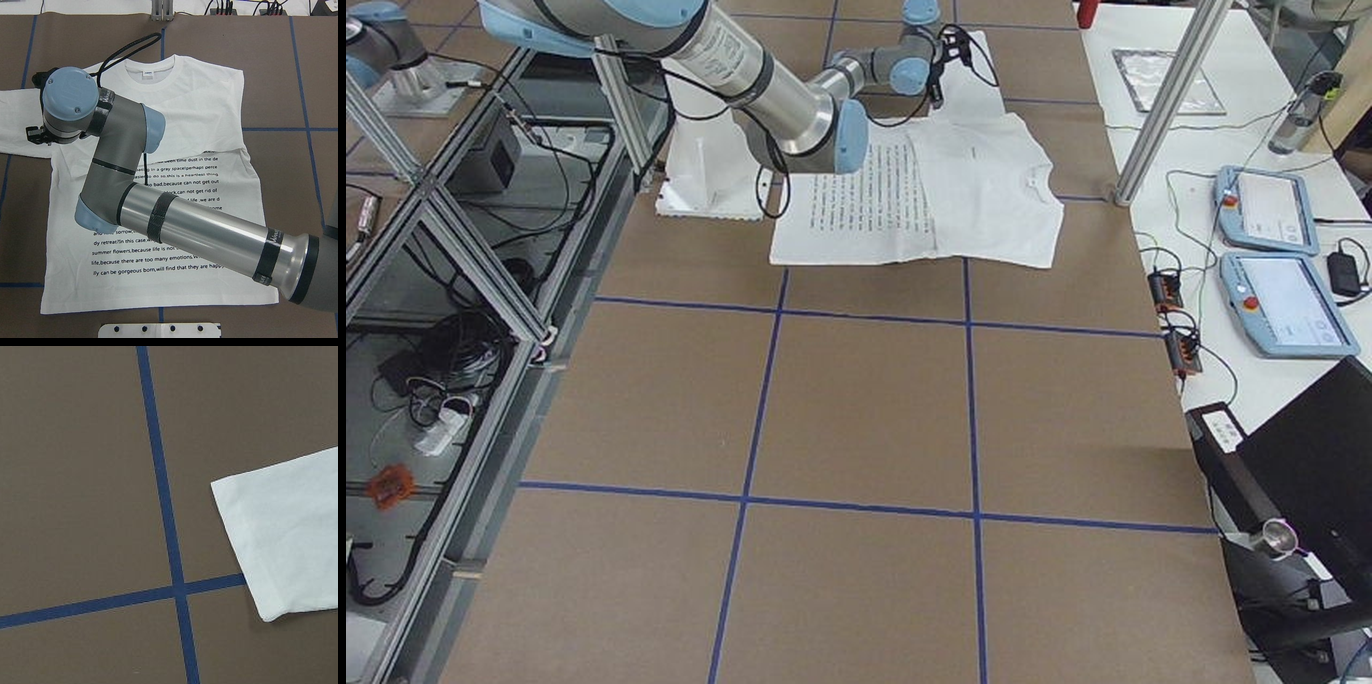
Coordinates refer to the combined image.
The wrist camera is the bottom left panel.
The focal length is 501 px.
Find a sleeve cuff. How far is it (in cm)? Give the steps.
Pixel: (248, 540)
Edges: (220, 480), (275, 618)
Size in the image = sqrt((275 - 220)^2 + (618 - 480)^2) = 149 px
Actual size ≈ 12.8 cm
Depth = focal length * actual size / size in the image = 501 * 12.8 / 149 = 43.0 cm
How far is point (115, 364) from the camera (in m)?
0.46
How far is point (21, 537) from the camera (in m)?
0.43
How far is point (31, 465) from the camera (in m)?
0.45
